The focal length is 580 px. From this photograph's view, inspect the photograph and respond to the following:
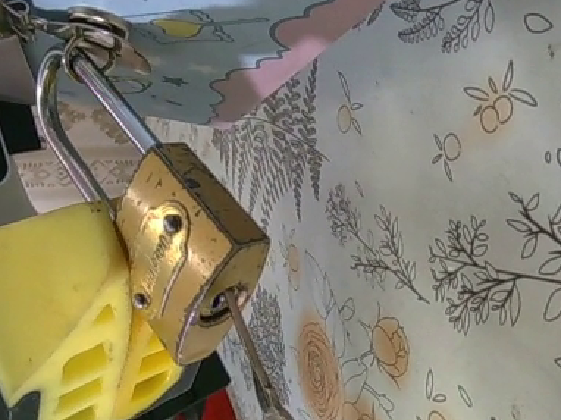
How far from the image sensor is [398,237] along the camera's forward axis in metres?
0.142

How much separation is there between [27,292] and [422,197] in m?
0.085

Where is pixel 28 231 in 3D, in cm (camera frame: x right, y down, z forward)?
(-4.7, 0.4, 10.7)

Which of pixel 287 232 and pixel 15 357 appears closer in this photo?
pixel 15 357

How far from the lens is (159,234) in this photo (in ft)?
0.312

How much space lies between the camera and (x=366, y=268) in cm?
16.0

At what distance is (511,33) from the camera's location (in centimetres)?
10.2

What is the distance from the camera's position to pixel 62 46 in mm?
113

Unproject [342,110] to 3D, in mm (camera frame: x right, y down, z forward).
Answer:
(18, -29, 168)

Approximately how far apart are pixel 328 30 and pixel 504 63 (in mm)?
33

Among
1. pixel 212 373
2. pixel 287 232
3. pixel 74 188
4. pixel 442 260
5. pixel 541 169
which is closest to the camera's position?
pixel 541 169

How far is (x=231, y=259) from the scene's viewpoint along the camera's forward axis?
0.087m

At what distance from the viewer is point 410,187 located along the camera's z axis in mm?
136

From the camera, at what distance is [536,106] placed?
0.097 m

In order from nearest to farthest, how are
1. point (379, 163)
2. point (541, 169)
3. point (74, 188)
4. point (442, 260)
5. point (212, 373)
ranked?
point (541, 169)
point (442, 260)
point (379, 163)
point (212, 373)
point (74, 188)

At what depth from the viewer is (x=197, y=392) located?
175 mm

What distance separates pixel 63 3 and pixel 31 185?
0.648 meters

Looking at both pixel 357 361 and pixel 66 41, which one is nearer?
pixel 66 41

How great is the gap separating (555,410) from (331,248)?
95mm

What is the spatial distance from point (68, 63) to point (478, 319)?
0.312 ft

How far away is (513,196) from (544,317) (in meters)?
0.022

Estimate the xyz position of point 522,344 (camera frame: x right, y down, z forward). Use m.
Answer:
(0.044, 0.025, 0.103)

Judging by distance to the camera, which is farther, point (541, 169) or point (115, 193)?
point (115, 193)
